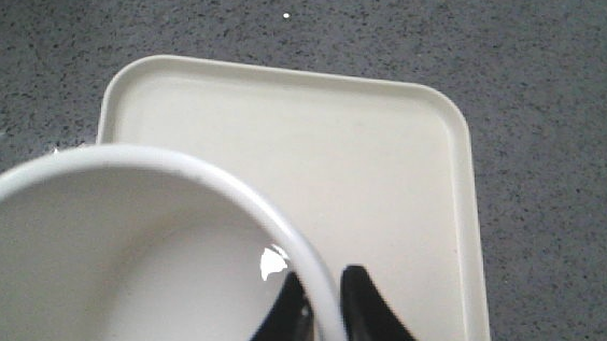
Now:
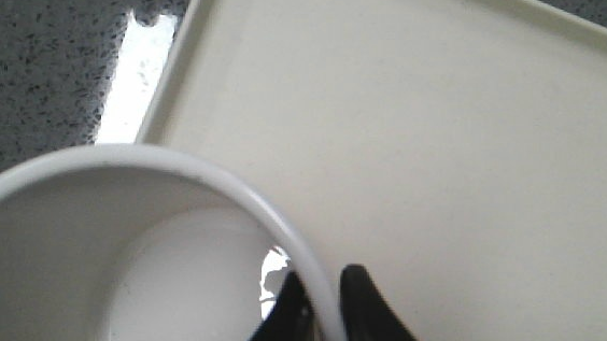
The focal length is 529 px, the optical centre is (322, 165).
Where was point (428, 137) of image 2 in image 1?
[281, 175]
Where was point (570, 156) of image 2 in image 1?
[380, 166]
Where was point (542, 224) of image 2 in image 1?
[372, 215]
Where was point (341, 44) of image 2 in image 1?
[207, 128]
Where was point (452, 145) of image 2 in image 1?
[298, 177]
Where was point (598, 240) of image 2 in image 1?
[412, 217]
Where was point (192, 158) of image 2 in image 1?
moved
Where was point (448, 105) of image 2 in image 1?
[290, 152]
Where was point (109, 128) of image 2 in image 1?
hidden
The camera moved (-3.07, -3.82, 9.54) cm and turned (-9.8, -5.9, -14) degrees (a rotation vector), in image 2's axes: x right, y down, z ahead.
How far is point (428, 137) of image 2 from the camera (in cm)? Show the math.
Same point in image 1: (281, 175)
Lens distortion: small
Without the rotation = (281, 175) rotated by (9.8, 5.9, 14) degrees = (345, 81)
Disparity in x = 345 - 428 = -83 px
Pixels from centre = 345 - 322 = 23 px
Depth = (focal length * move right - pixels from centre * move ahead) / disparity = (529 * (-3.07) - 23 * 9.54) / (-83) = (-1624.03 - 219.42) / (-83) = -1843.45 / (-83) = 22.2 cm
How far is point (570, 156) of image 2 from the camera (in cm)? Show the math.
Same point in image 1: (380, 166)
Lens distortion: small
Without the rotation = (380, 166) rotated by (9.8, 5.9, 14) degrees = (446, 96)
Disparity in x = 446 - 570 = -124 px
Pixels from centre = 446 - 322 = 124 px
Depth = (focal length * move right - pixels from centre * move ahead) / disparity = (529 * (-3.07) - 124 * 9.54) / (-124) = (-1624.03 - 1182.96) / (-124) = -2806.99 / (-124) = 22.6 cm
